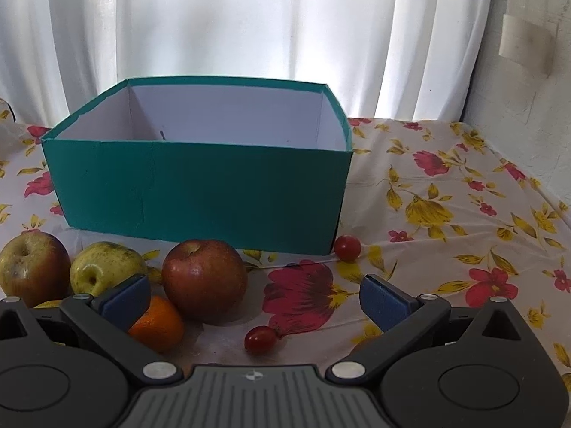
Query: Should the robot plan a narrower path for the cherry tomato near (348,247) than for the red apple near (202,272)?
Result: yes
Query: Would the claim that the red apple is larger than the cherry tomato near (348,247) be incorrect for the real objects?
Result: no
Query: Which direction, left or right, is a sideways-moving arm going if it passes over the red apple before the cherry tomato near (348,247)?
Result: right
Query: Someone behind the camera has a finger on the red apple. Should I tell them to slide it right or left to reach the cherry tomato near (348,247)?
Result: right
